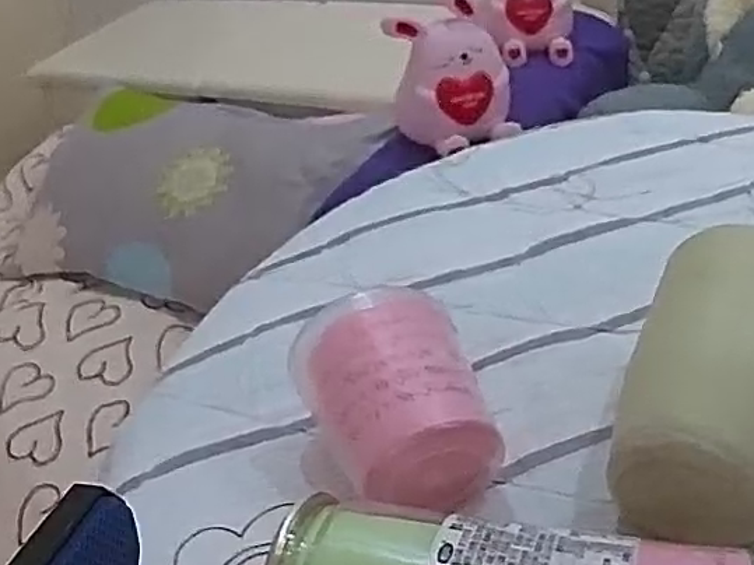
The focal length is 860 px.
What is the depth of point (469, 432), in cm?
29.1
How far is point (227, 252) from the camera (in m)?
1.093
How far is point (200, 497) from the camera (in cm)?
31.6
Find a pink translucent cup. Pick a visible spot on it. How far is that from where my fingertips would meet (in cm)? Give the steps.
Where the fingertips would meet: pixel (487, 468), depth: about 13.1 cm
Pink translucent cup: pixel (385, 381), depth: about 29.8 cm
Ahead = object depth - fingertip depth = 29.8 - 13.1 = 16.7 cm
Right of the fingertips: about -3.6 cm
Down from the fingertips: about 1.3 cm
Total distance = sqrt(ahead^2 + right^2 + down^2) = sqrt(16.7^2 + (-3.6)^2 + 1.3^2) = 17.1 cm
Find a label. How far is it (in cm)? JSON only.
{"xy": [502, 550], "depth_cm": 22.0}
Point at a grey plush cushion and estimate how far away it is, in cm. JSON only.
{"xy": [160, 197], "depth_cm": 115.4}
